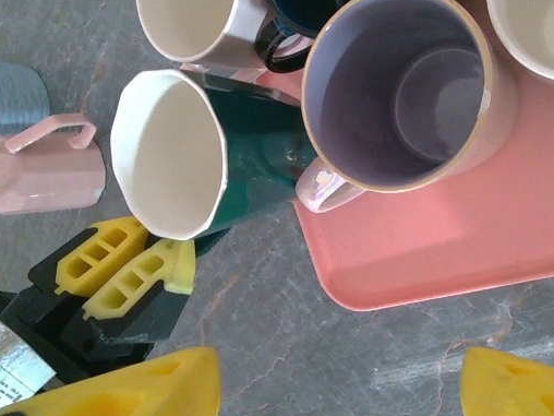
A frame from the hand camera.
Which way, right or left in the camera's view, would the pink mug at (40, 171) move if kicked on the side turned away from the green mug at (185, 166)?
a) left b) right
b) right
If a robot asked for the rightmost of the pink mug at (40, 171) and the green mug at (185, 166) picked the pink mug at (40, 171), did it make a mistake?
a) no b) yes
b) yes
In a depth map coloured red for near and blue for far, would the pink mug at (40, 171) be bluer than the green mug at (185, 166)?
a) no b) yes
b) yes
In a depth map coloured red for near and blue for far, would the pink mug at (40, 171) be redder than the green mug at (185, 166)?
a) yes b) no
b) no
